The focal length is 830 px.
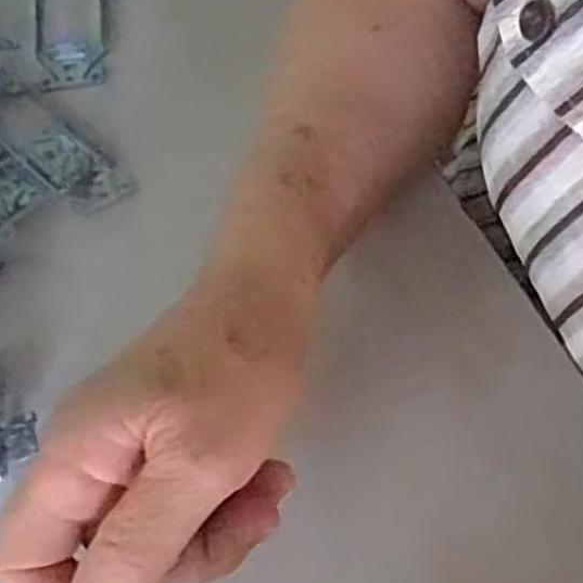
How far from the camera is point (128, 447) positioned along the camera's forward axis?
258mm

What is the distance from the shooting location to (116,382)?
0.868ft

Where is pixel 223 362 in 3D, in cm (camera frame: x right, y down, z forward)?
(-2.2, 2.2, 26.5)

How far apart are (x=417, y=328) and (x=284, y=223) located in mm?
96

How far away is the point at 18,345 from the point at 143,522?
6.09 inches

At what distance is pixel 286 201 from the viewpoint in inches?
12.17

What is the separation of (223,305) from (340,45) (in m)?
0.142

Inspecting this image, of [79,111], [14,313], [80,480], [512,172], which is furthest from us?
[79,111]

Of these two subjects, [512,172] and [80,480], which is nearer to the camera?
[80,480]

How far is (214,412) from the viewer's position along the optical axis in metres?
0.256

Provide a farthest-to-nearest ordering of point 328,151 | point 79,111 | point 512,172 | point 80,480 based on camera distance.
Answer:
point 79,111
point 328,151
point 512,172
point 80,480

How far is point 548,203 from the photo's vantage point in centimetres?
28.1

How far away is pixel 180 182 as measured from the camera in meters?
0.389

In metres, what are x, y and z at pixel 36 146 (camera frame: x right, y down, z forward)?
(-0.125, -0.071, 0.414)

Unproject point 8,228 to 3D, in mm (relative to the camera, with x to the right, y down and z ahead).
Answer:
(-129, -29, 384)

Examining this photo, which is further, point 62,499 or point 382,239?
point 382,239

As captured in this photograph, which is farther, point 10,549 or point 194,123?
point 194,123

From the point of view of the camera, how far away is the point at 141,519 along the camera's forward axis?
9.75 inches

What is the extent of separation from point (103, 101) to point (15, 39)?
5.8 cm

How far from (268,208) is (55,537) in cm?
13.3

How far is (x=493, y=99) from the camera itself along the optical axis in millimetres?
293

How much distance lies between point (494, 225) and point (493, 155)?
0.156 meters

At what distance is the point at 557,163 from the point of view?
0.895 ft
